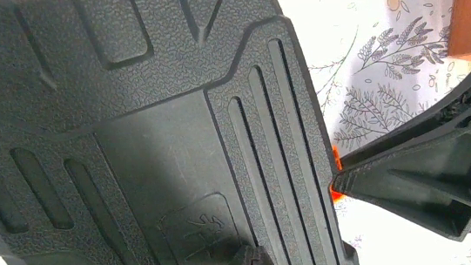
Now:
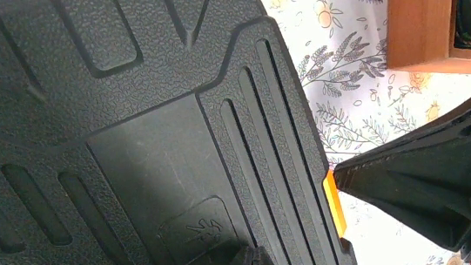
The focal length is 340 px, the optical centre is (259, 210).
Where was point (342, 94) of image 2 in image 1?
[402, 77]
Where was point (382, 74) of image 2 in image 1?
[442, 61]
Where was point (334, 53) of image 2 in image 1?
[399, 36]
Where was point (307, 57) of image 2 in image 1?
[374, 38]
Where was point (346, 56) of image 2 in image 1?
[409, 40]
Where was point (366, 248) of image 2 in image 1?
[411, 231]
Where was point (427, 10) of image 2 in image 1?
out of view
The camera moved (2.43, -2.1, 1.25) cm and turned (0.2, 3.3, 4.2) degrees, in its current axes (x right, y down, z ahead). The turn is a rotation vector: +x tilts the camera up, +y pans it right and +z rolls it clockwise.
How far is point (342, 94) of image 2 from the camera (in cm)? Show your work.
Same point in image 1: (402, 77)
Lens distortion: small
Corrected for the turn = (402, 77) rotated by (-0.2, -3.3, -4.2) degrees = (370, 72)
Parallax in x = 370 - 342 = 28 px
Pixels from centre = 370 - 259 = 111 px
Depth = (focal length · move right - pixels from centre · move ahead) / parallax = (340 · 2.43 - 111 · 1.25) / 28 = (826.2 - 138.75) / 28 = 687.45 / 28 = 24.6 cm
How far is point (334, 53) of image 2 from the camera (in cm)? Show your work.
Same point in image 1: (399, 36)
Lens distortion: small
Corrected for the turn = (399, 36) rotated by (-0.2, -3.3, -4.2) degrees = (364, 32)
Parallax in x = 364 - 334 = 30 px
Pixels from centre = 364 - 259 = 105 px
Depth = (focal length · move right - pixels from centre · move ahead) / parallax = (340 · 2.43 - 105 · 1.25) / 30 = (826.2 - 131.25) / 30 = 694.95 / 30 = 23.2 cm
